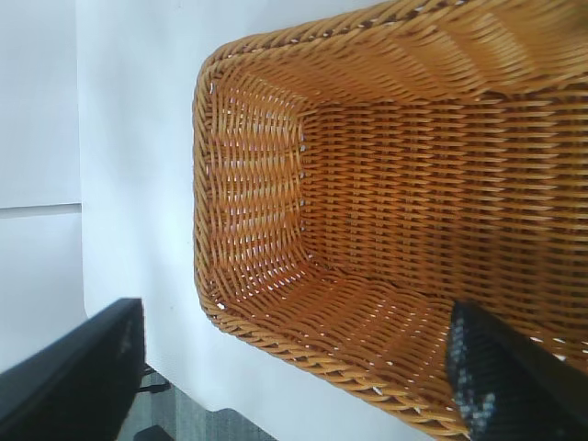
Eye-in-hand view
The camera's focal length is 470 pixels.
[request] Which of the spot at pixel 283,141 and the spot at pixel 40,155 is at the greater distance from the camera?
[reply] spot at pixel 40,155
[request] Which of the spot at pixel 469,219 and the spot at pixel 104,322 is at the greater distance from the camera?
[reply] spot at pixel 469,219
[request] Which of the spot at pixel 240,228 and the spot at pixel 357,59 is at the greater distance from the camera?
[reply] spot at pixel 240,228
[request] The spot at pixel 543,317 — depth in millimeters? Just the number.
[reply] 241
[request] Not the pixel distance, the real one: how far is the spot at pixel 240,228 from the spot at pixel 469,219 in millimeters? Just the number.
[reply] 154
